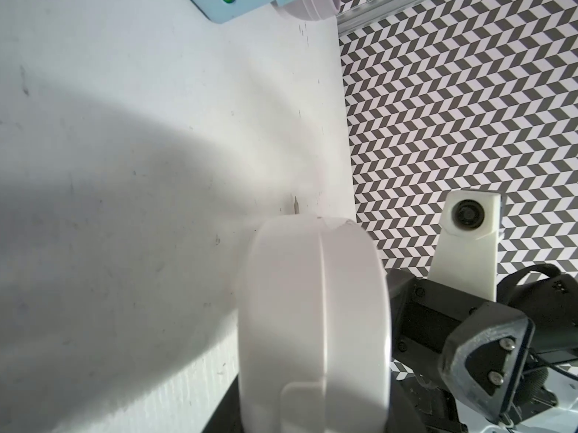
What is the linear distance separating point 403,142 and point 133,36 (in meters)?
0.640

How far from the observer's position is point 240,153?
192 millimetres

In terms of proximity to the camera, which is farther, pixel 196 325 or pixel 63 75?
pixel 196 325

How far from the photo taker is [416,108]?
0.620 metres

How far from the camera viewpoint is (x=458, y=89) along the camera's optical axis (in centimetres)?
58.4

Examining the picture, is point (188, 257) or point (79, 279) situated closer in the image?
point (79, 279)

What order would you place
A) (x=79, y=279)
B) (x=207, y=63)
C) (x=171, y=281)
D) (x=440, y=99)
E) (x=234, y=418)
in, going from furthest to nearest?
(x=440, y=99), (x=207, y=63), (x=171, y=281), (x=79, y=279), (x=234, y=418)

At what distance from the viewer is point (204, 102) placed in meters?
0.159

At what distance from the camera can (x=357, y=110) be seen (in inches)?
26.52

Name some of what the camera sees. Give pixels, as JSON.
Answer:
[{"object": "alarm", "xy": [300, 301]}]

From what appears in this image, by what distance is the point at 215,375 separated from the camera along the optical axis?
146 mm

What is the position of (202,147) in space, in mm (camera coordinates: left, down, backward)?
(54, -39, -152)

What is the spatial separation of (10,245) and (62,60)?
64 mm

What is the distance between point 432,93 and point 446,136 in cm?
10.1

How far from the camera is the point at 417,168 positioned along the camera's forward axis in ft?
2.062

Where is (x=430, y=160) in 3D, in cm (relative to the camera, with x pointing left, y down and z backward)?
(-34.4, -12.7, -61.8)

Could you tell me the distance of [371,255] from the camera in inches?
2.83

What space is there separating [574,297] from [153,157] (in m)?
0.298
